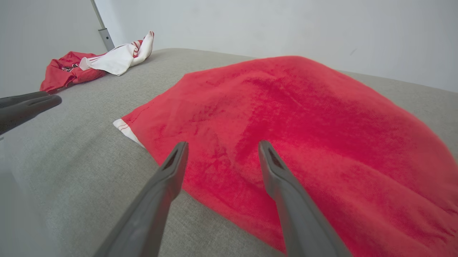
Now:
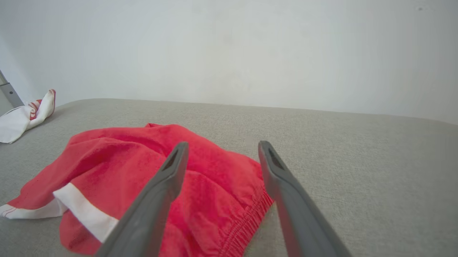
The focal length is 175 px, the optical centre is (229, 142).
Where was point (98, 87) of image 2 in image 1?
[182, 39]
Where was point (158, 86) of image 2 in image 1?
[242, 41]
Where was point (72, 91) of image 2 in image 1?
[158, 41]
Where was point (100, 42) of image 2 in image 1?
out of view
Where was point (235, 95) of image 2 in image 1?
[331, 56]
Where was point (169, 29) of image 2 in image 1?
out of view
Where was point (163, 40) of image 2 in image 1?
out of view
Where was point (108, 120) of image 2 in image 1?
[204, 65]
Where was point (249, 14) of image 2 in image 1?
out of view
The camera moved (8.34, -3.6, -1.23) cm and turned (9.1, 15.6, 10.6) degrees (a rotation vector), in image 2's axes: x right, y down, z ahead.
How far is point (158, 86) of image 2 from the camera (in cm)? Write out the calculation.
In image 1: (242, 41)
Lens distortion: small
Corrected for the turn = (242, 41) rotated by (-9.1, -15.6, -10.6) degrees = (179, 77)
Parallax in x = 179 - 158 = 21 px
Pixels from centre = 179 - 229 = -50 px
Depth = (focal length * move right - pixels from centre * move ahead) / parallax = (175 * 8.34 - (-50) * (-1.23)) / 21 = (1459.5 - 61.5) / 21 = 1398 / 21 = 66.6 cm
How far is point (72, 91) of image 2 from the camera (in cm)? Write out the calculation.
In image 1: (158, 41)
Lens distortion: too large to triangulate
Depth by eye ~ 78.5 cm
